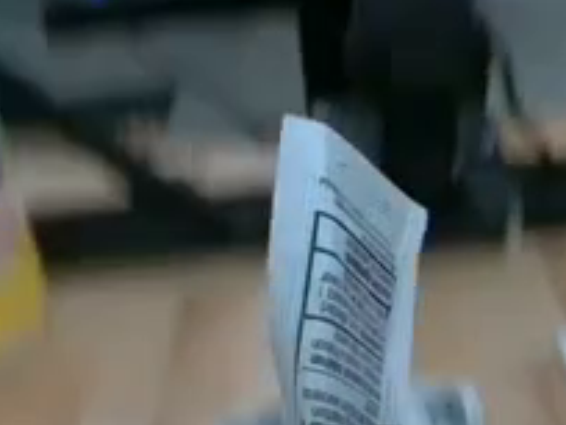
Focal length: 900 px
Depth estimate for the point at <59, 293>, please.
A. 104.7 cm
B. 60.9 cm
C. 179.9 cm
B.
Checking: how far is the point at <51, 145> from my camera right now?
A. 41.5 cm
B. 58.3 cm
B.
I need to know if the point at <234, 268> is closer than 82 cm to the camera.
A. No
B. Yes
B.
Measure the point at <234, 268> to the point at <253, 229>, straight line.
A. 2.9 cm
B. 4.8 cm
A.
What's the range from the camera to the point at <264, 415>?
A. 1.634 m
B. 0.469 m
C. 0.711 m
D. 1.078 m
B.
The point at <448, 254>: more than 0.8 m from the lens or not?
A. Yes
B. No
B.
